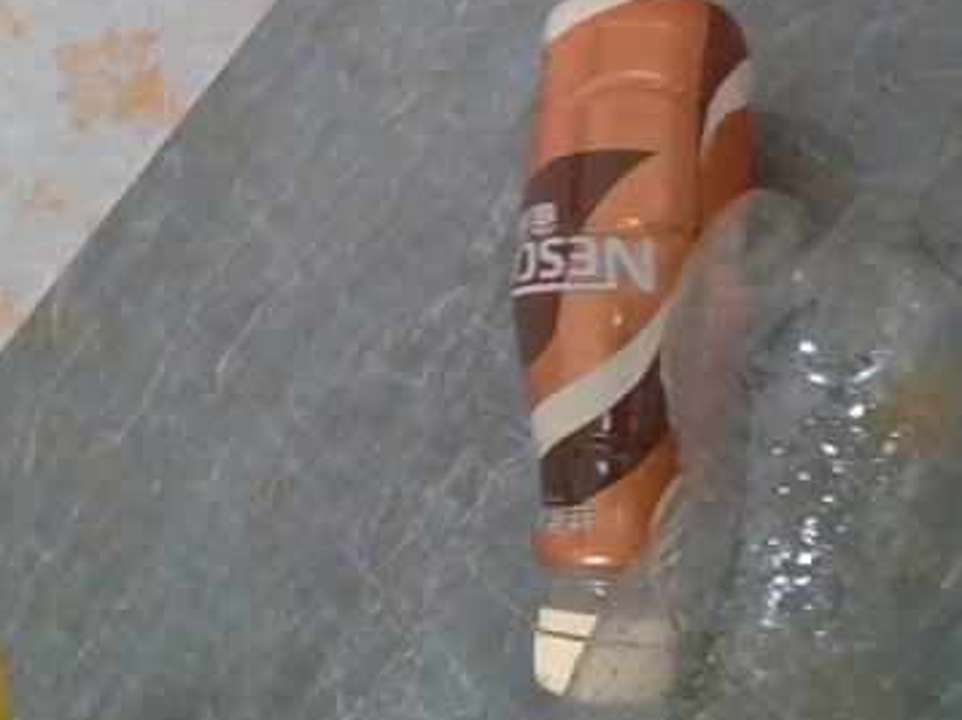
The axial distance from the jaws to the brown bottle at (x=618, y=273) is 14 centimeters.
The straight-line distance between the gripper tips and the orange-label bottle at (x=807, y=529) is 10 centimeters.
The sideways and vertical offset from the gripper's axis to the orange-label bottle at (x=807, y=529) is 5 centimeters right and 5 centimeters down.
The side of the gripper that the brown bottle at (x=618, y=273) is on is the right.
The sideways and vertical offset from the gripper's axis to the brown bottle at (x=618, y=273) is 2 centimeters right and 3 centimeters down.
